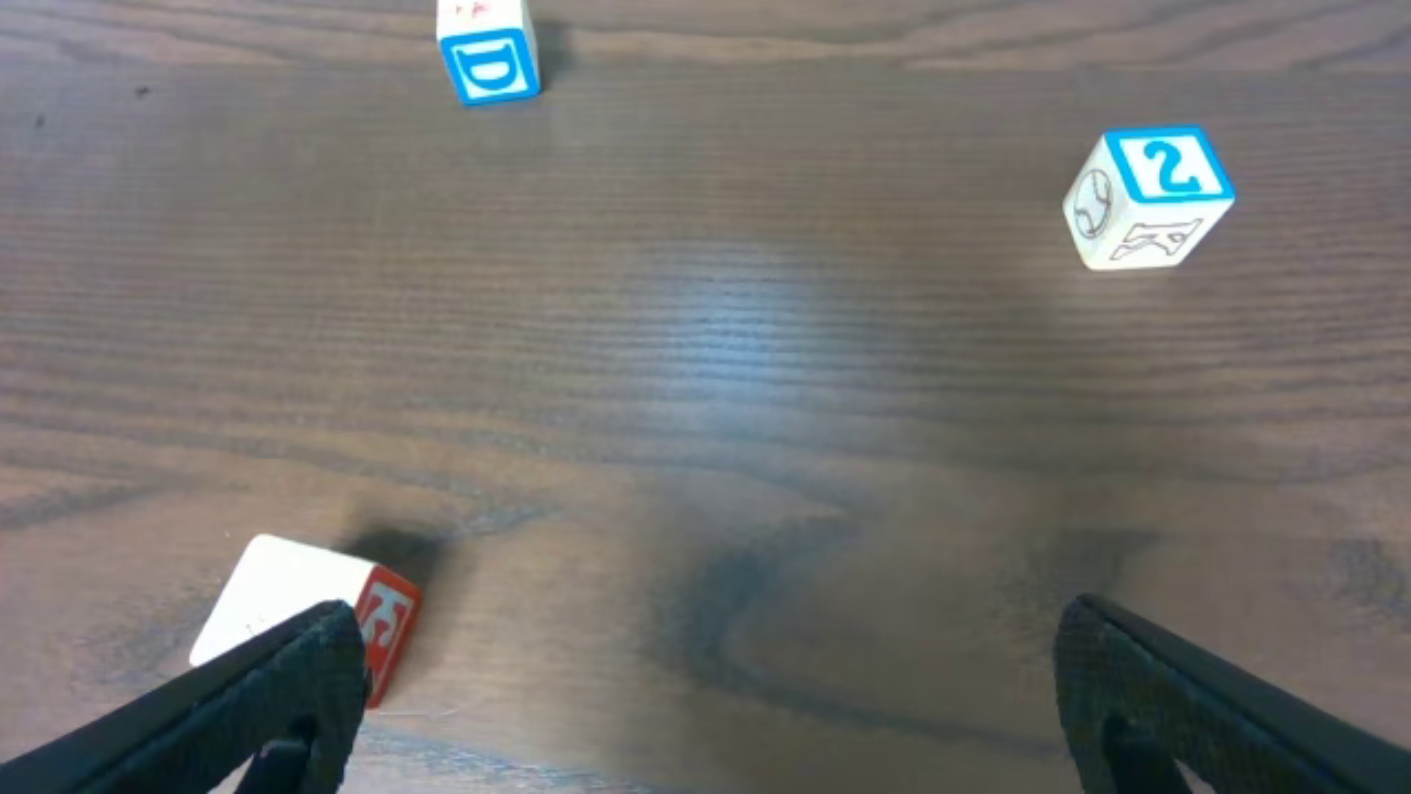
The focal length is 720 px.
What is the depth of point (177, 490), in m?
0.200
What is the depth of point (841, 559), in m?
0.185
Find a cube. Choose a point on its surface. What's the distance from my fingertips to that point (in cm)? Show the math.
Where the fingertips would meet: pixel (697, 656), depth: about 9.5 cm
Cube: pixel (1149, 199), depth: about 19.9 cm
Ahead = object depth - fingertip depth = 19.9 - 9.5 = 10.4 cm
Right of the fingertips: about 12.7 cm
Down from the fingertips: about -8.9 cm
Straight-line distance = sqrt(ahead^2 + right^2 + down^2) = sqrt(10.4^2 + 12.7^2 + (-8.9)^2) = 18.7 cm
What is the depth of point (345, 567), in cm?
15.8
